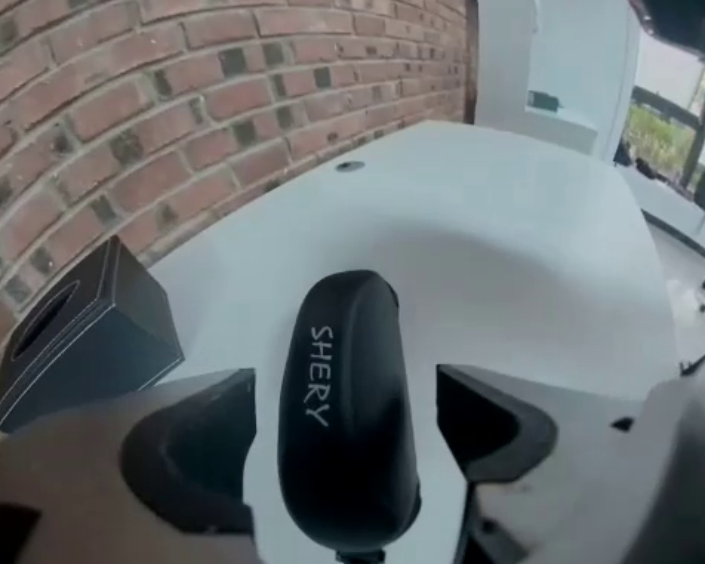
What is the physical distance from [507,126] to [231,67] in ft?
3.59

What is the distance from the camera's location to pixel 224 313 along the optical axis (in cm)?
20.7

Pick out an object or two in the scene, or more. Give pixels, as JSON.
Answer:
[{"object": "case", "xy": [345, 382]}]

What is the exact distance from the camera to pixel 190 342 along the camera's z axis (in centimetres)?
18.6

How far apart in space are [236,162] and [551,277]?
46.2cm

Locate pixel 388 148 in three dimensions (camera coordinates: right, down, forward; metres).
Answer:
(0.087, -0.309, 0.461)

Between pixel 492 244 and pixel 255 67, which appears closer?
pixel 492 244

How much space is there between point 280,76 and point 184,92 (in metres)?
0.17

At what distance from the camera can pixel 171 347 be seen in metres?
0.16

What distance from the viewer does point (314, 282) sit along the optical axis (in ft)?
0.72

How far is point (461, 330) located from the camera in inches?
6.57

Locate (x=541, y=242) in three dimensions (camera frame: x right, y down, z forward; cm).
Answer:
(21.8, -4.1, 21.1)

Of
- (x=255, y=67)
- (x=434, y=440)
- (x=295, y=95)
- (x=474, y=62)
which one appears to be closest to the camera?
(x=434, y=440)

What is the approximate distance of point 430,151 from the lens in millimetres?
420

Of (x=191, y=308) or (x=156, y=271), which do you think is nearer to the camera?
(x=191, y=308)

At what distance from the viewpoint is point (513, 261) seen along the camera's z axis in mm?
201

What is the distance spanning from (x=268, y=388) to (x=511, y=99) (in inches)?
48.49

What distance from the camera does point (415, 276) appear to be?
0.21 metres
